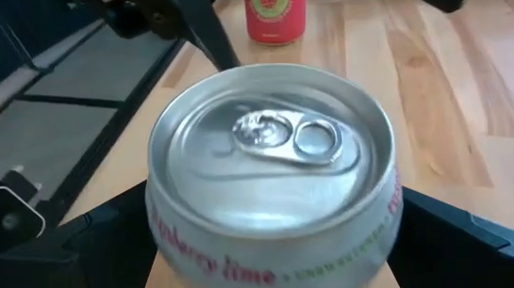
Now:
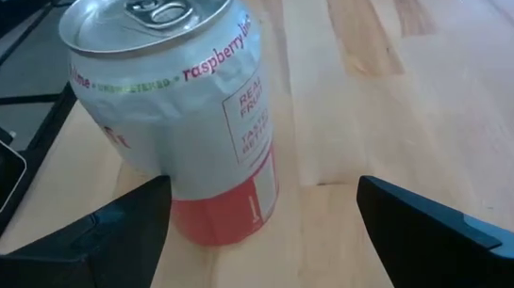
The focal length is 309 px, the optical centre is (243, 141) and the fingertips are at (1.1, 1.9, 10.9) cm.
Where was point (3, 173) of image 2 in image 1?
[18, 236]
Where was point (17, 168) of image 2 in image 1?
[34, 228]
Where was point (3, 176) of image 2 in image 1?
[17, 239]
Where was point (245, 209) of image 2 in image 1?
out of view
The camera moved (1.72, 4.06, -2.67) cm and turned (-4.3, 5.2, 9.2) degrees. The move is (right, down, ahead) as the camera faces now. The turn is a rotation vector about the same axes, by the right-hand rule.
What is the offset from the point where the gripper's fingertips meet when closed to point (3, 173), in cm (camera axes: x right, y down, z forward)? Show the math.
Match in image 1: (18, 236)
Lens distortion: small
Corrected for the turn = (18, 236) rotated by (4.3, -5.2, -9.2) degrees = (-4, 255)
Shift in y = 255 - 173 = 82 px
Pixels from centre = 255 - 141 = 114 px
Depth = (focal length * move down - pixels from centre * move ahead) / shift = (309 * 4.06 - 114 * (-2.67)) / 82 = (1254.54 - (-304.38)) / 82 = 1558.92 / 82 = 19.0 cm
Right of the camera ≈ -15.0 cm
Down from the camera ≈ 2.0 cm
From the fingertips = (right, down, depth) - fingertips = (-15.0, 2.0, 19.0) - (1.1, 1.9, 10.9) = (-16.1, 0.1, 8.1) cm
Between the fingers? no
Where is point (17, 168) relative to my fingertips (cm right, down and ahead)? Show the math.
Match in image 1: (34, 228)
Lens distortion: small
Corrected for the turn = (34, 228) rotated by (4.3, -5.2, -9.2) degrees = (12, 244)
Shift in y = 244 - 168 = 76 px
Pixels from centre = 244 - 141 = 103 px
Depth = (focal length * move down - pixels from centre * move ahead) / shift = (309 * 4.06 - 103 * (-2.67)) / 76 = (1254.54 - (-275.01)) / 76 = 1529.55 / 76 = 20.1 cm
Right of the camera ≈ -14.9 cm
Down from the camera ≈ 1.8 cm
From the fingertips = (right, down, depth) - fingertips = (-14.9, 1.8, 20.1) - (1.1, 1.9, 10.9) = (-16.0, -0.1, 9.2) cm
Between the fingers? no
